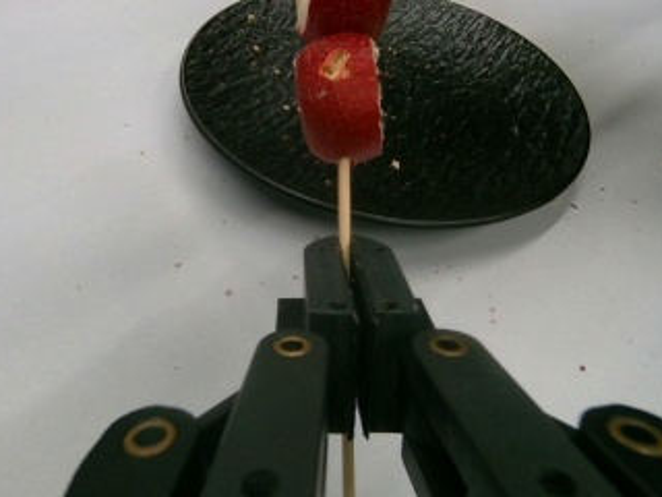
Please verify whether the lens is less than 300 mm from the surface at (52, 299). Yes.
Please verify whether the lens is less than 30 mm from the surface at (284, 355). No.
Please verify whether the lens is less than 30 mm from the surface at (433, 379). No.
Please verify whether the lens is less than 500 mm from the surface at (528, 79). Yes.
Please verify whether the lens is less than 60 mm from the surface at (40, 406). No.
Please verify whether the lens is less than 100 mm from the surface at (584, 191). No.
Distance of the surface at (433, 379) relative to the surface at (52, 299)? ~150 mm.
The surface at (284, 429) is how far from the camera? ~55 mm.
